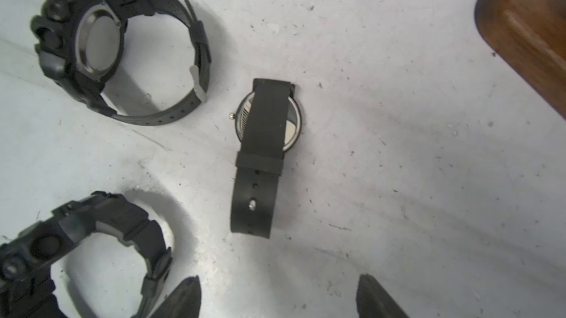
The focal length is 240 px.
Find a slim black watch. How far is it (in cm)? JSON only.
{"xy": [262, 147], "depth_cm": 11.6}
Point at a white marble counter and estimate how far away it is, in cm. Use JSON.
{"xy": [409, 199], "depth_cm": 14.1}
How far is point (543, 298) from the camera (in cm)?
13.3
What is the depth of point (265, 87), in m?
0.137
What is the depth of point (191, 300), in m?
0.086
